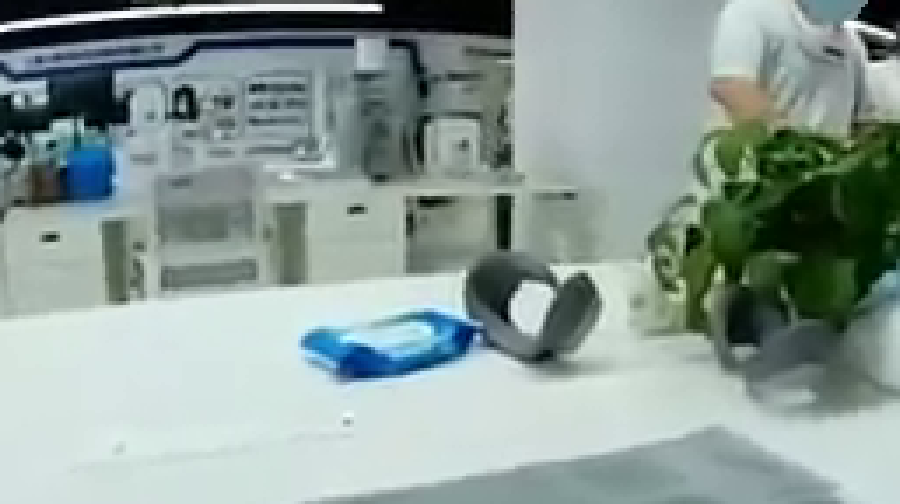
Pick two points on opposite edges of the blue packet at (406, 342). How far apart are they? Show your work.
Physical size: about 19.0 cm
Endpoints: (312, 359), (477, 331)
Apparent size = sqrt((477 - 312)^2 + (359 - 331)^2) = 167 px
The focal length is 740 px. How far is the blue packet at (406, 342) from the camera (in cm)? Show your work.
Distance = focal length * physical size / apparent size = 740 * 19.0 / 167 = 84.2 cm
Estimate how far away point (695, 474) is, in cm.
54.7
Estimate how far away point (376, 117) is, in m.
3.665
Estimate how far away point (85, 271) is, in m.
2.457
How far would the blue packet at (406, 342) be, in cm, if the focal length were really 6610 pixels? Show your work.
Distance = focal length * physical size / apparent size = 6610 * 19.0 / 167 = 752.0 cm
